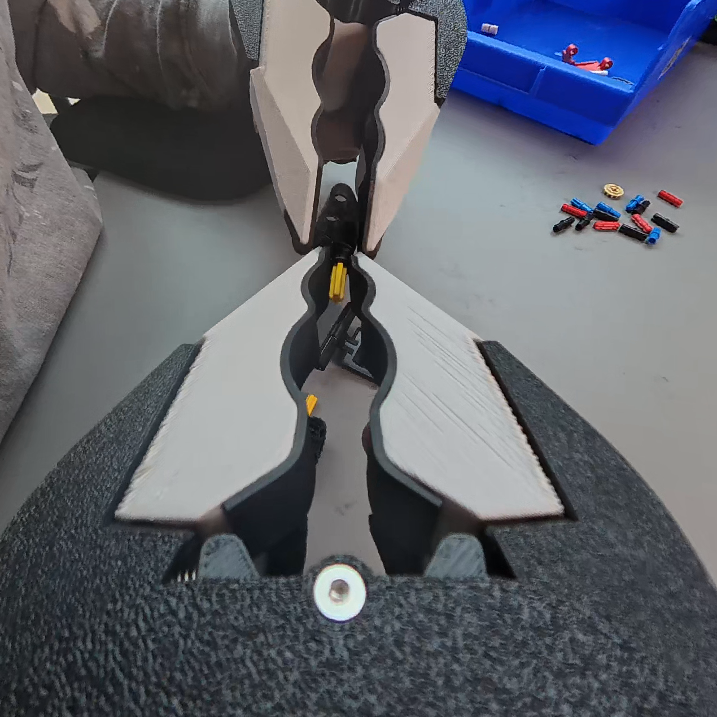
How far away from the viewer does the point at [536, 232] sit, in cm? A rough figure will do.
29 cm.
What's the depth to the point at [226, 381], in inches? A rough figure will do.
Its depth is about 3 in.
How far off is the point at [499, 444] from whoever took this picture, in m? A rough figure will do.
Maybe 0.08 m.
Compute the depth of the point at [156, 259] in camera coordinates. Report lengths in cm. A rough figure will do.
The depth is 26 cm.
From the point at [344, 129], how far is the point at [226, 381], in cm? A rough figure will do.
The distance is about 18 cm.
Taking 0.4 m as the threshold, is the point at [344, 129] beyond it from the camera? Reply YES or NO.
NO.
